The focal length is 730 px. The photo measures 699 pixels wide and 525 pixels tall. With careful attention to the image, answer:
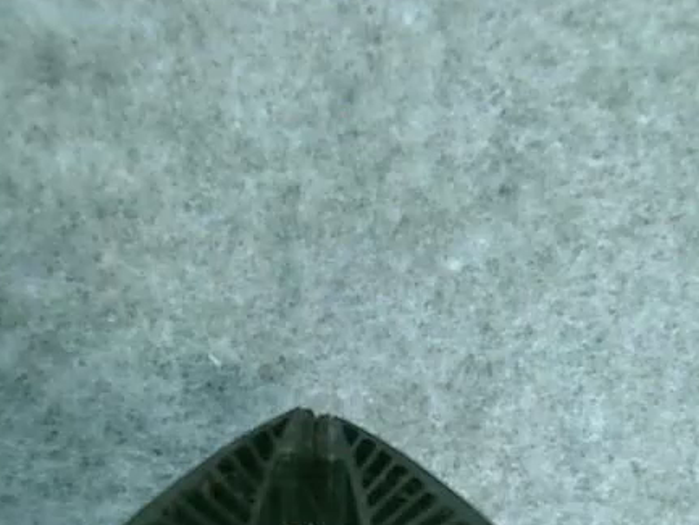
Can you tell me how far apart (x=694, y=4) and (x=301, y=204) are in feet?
0.305

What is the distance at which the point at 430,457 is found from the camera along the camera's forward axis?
0.137 meters

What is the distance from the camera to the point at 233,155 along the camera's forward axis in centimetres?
14.1

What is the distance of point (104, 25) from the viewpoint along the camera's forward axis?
0.143m

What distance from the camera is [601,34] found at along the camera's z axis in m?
0.151

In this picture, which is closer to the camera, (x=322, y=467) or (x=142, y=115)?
(x=322, y=467)

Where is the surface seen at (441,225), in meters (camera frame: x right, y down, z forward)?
(0.018, -0.007, 0.143)

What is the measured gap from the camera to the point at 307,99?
144mm

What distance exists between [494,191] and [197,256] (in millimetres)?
59

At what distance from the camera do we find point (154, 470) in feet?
0.437

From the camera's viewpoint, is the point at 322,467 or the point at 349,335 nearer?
the point at 322,467

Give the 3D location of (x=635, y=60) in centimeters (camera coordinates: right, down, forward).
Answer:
(5.9, -4.1, 15.1)

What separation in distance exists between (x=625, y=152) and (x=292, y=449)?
91mm

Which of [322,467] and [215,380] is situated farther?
[215,380]

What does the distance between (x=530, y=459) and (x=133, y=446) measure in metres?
0.075

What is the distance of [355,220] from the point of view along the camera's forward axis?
14.2cm

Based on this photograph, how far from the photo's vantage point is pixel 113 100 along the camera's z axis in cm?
14.1

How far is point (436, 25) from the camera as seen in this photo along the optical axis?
0.486 feet

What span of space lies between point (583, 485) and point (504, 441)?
1.8 centimetres

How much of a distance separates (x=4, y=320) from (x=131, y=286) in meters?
0.023

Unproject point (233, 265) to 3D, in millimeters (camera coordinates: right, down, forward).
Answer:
(-22, 1, 139)
